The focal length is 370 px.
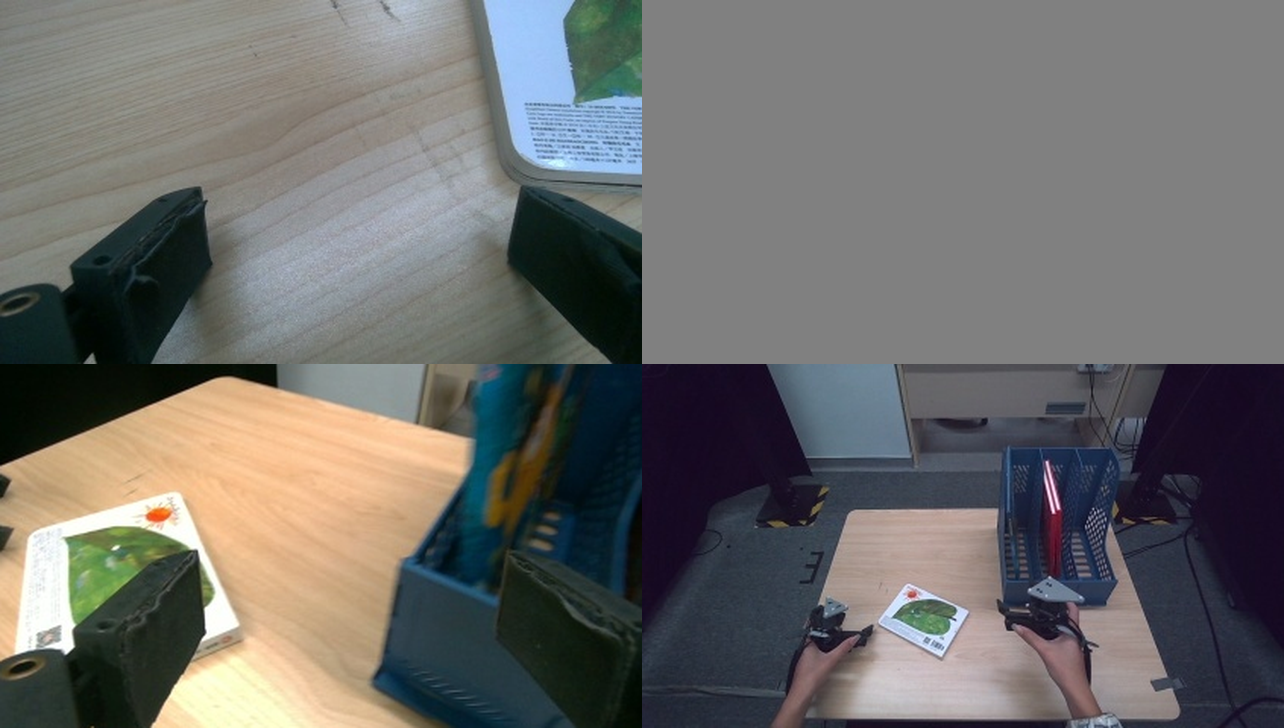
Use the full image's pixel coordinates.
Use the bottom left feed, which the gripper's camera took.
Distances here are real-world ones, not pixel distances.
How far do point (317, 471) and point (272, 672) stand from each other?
0.235 metres

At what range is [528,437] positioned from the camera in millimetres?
167

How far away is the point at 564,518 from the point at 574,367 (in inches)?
6.42

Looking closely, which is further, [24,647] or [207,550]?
[207,550]

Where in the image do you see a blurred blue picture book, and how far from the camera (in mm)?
[518, 450], 157 mm

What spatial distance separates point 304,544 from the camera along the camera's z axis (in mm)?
316

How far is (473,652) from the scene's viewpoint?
0.172m

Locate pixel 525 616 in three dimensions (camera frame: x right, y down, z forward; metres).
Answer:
(0.045, 0.016, 0.082)

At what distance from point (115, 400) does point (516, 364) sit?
1689 mm

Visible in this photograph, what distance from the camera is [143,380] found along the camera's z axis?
4.998 ft

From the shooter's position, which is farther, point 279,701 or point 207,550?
point 207,550

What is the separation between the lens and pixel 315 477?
0.390m

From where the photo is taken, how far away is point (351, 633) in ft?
0.825

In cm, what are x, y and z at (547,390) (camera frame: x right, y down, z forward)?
(10.4, -7.1, 16.9)

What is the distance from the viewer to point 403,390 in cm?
150.6

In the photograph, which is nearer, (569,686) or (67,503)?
(569,686)

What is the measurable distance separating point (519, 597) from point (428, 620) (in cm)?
9.7

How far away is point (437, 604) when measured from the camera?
0.167 m
